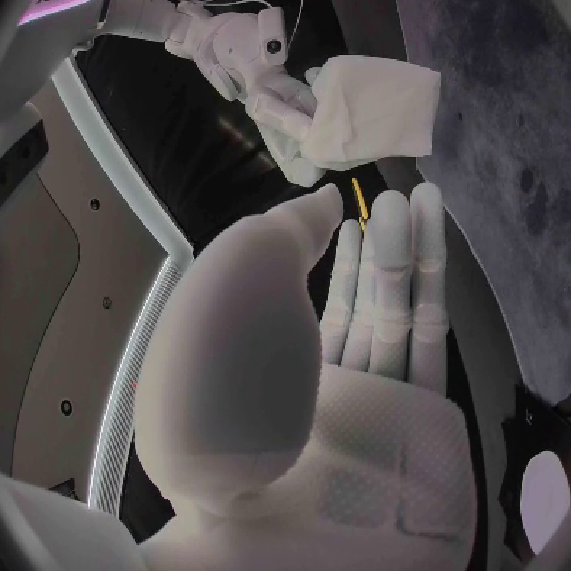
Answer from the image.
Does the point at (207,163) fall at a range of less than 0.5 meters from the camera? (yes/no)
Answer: no
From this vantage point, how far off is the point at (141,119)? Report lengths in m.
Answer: around 0.933 meters
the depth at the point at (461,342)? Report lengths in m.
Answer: around 0.230 meters
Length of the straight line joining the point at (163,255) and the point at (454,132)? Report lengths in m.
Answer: around 1.604 meters
